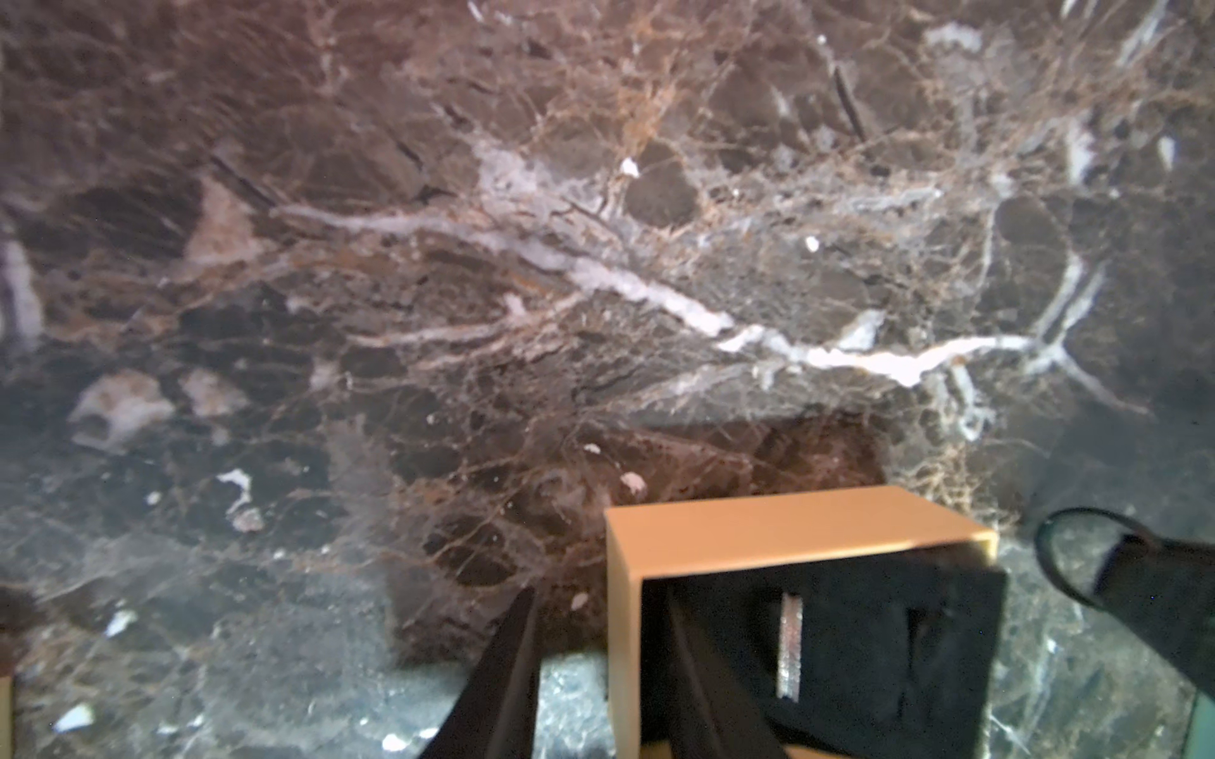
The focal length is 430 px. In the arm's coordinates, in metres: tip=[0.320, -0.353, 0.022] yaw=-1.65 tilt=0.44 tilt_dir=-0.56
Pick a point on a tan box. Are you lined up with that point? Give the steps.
Tan box: at (681, 539)
Spot straight below the gripper: (597, 609)
Offset right in the picture ≈ 0.016 m
Offset up in the picture ≈ 0.019 m
Picture right, in the arm's axes = (cos(yaw), sin(yaw)) = (cos(-1.65), sin(-1.65)) = (-0.079, -0.997)
Picture up, in the arm's axes = (-sin(yaw), cos(yaw)) = (0.997, -0.079)
Move = offset right · picture right + offset up · picture up = 0.016 · (-0.079, -0.997) + 0.019 · (0.997, -0.079) = (0.018, -0.017) m
Goal = tip + move = (0.320, -0.353) + (0.018, -0.017) = (0.338, -0.370) m
Distance to move = √(0.018² + (-0.017)²) = 0.025 m
Lined up (within 0.02 m)? 0.025 ≥ 0.02, so no
